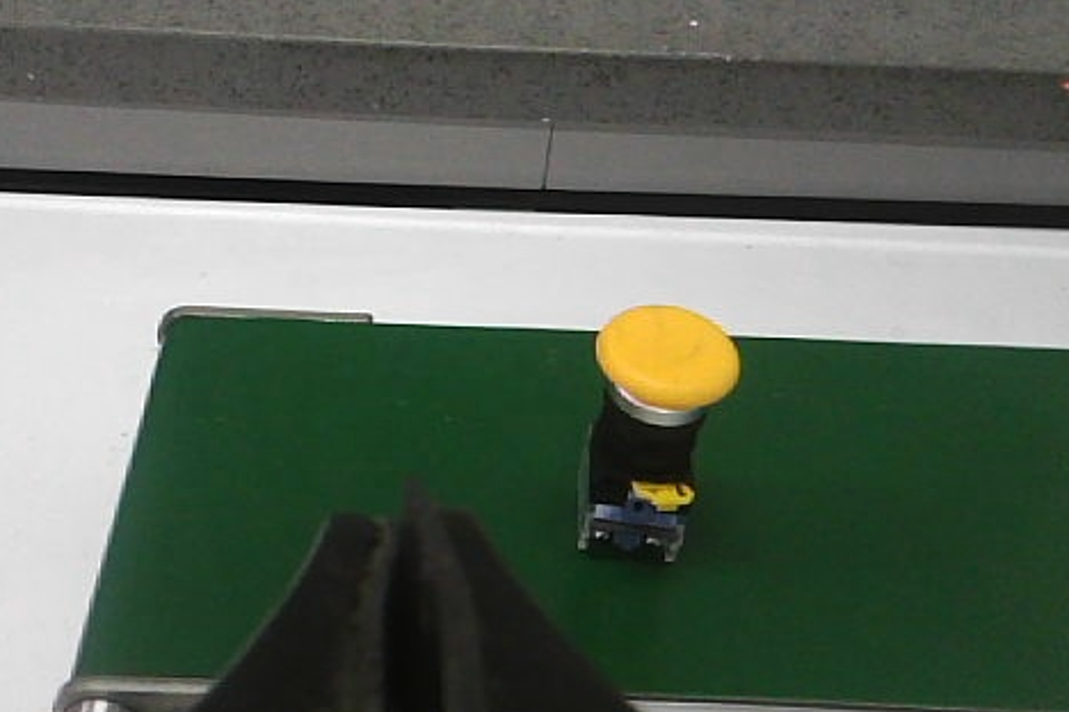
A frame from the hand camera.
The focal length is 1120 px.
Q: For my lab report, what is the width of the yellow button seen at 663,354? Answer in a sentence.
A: The real-world width of the yellow button seen at 663,354 is close to 3.6cm.
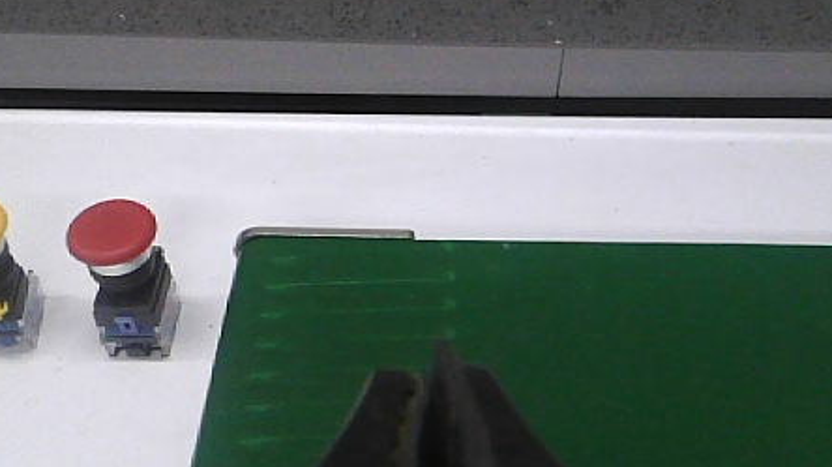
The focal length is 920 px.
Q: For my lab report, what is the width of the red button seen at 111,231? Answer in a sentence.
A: The real-world width of the red button seen at 111,231 is close to 3.7cm.
